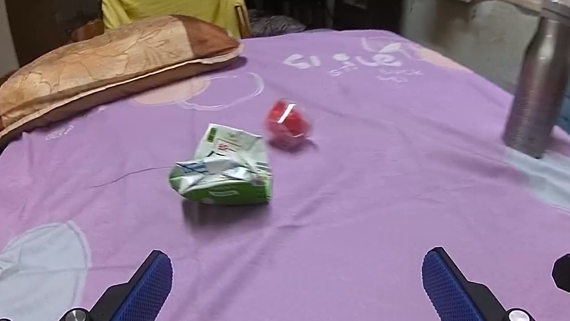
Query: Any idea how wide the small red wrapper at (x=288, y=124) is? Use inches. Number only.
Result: 2.0
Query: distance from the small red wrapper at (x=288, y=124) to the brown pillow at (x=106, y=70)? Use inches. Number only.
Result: 15.2
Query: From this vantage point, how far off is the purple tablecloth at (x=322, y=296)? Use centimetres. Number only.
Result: 20.6
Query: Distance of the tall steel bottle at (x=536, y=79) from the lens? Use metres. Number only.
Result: 0.289
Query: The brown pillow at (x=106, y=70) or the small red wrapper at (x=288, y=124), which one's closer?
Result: small red wrapper
